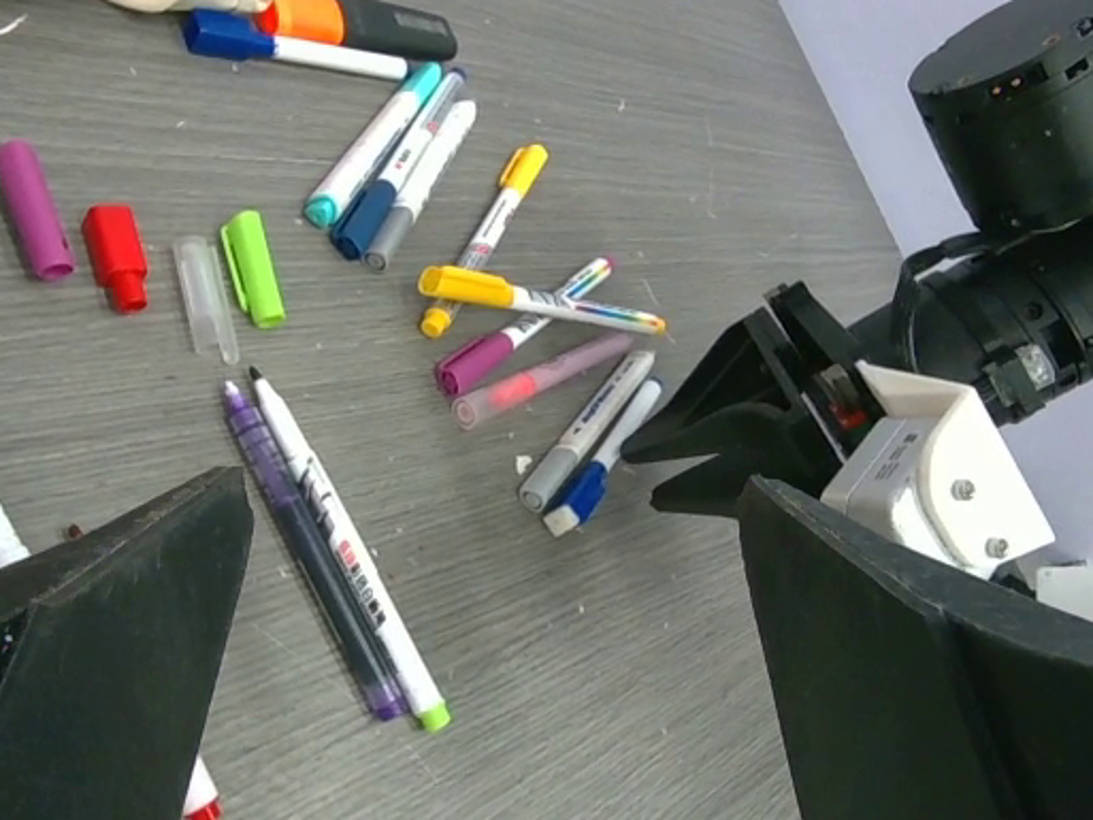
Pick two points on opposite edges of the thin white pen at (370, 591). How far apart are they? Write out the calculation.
True size: about 13.1 cm
Endpoints: (259, 372), (439, 727)
Size in the image = sqrt((439 - 259)^2 + (727 - 372)^2) = 398 px
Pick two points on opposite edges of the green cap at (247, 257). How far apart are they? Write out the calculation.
True size: about 4.3 cm
Endpoints: (237, 213), (265, 326)
Size in the image = sqrt((265 - 237)^2 + (326 - 213)^2) = 116 px
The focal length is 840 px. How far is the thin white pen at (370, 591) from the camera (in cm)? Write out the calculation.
Distance from the camera = focal length * true size / size in the image = 840 * 13.1 / 398 = 27.6 cm
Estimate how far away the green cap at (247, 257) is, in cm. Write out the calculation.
Distance from the camera = focal length * true size / size in the image = 840 * 4.3 / 116 = 31.1 cm
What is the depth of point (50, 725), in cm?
8.3
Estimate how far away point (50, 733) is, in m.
0.083
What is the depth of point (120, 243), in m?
0.259
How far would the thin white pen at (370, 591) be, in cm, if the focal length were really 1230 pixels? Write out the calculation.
Distance from the camera = focal length * true size / size in the image = 1230 * 13.1 / 398 = 40.5 cm
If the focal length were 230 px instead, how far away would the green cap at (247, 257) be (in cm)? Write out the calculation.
Distance from the camera = focal length * true size / size in the image = 230 * 4.3 / 116 = 8.5 cm
